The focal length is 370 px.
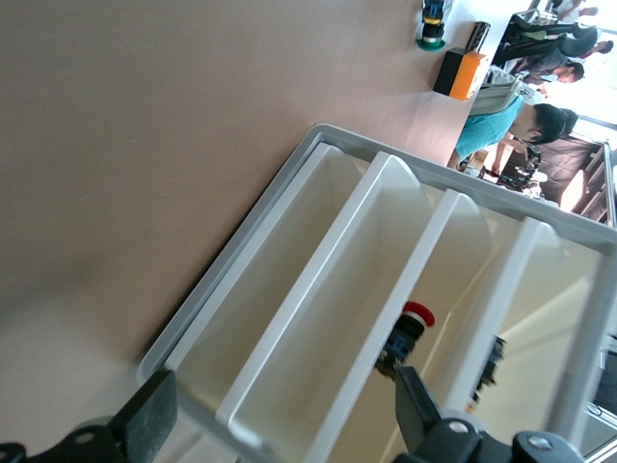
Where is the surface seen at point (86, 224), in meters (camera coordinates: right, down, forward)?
(-0.123, -0.006, 0.202)

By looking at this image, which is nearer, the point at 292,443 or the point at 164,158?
the point at 164,158

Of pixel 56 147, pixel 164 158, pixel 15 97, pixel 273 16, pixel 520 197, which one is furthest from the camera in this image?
pixel 520 197

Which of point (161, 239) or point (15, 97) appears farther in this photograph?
point (161, 239)

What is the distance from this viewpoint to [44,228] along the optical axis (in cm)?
18.3

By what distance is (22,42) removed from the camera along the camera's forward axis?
0.471ft

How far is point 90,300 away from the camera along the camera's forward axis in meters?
0.228

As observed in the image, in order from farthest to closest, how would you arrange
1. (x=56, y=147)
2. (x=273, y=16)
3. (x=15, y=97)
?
1. (x=273, y=16)
2. (x=56, y=147)
3. (x=15, y=97)

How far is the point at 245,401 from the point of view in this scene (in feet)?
0.869

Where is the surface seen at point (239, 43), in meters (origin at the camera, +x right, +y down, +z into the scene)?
(-0.047, -0.124, 0.241)

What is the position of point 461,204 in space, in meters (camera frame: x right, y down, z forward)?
(0.129, -0.026, 0.321)

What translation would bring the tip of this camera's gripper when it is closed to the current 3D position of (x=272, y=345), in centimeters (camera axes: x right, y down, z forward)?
(-1.8, 1.8, 10.9)

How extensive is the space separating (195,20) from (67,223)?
12.9 cm

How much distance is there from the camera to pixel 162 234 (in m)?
0.258

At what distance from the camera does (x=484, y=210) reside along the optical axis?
33.4 cm

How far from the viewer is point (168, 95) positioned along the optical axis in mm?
211

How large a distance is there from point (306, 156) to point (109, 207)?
7.65 inches

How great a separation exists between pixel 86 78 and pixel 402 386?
189mm

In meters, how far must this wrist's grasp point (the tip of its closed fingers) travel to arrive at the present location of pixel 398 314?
0.136

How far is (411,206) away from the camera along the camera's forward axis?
355 millimetres

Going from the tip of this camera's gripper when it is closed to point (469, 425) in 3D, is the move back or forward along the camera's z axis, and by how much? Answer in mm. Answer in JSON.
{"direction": "back", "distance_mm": 62}

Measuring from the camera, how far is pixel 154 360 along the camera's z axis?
29.2 cm

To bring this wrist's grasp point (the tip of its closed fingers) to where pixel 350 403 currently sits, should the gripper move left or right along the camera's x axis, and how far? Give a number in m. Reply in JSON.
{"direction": "right", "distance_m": 0.037}

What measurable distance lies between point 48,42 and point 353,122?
35.5 centimetres

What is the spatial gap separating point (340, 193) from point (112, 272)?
226 millimetres

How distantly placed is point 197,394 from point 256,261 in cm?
11.4

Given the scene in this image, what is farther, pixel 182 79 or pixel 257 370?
pixel 257 370
